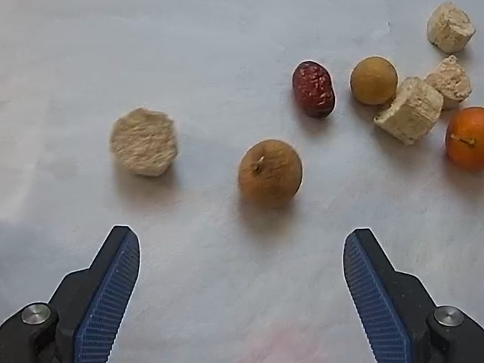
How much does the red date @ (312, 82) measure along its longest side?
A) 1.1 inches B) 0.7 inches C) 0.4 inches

A) 1.1 inches

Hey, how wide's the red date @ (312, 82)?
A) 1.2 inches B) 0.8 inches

B) 0.8 inches

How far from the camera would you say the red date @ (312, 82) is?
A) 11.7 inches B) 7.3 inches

B) 7.3 inches

